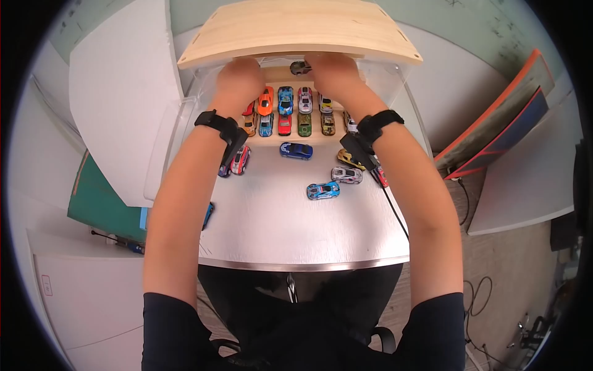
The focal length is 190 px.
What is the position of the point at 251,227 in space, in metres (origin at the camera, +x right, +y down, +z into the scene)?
(-0.101, 0.090, 0.401)

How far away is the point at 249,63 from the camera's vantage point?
27.6 cm

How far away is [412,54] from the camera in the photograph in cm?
17.0

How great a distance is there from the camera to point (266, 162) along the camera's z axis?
15.75 inches

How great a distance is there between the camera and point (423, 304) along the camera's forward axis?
156 millimetres

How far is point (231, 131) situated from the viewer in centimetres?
26.0

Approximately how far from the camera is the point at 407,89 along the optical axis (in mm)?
460

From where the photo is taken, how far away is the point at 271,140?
403 millimetres

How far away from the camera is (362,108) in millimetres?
236

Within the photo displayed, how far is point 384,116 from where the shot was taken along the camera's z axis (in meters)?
0.220
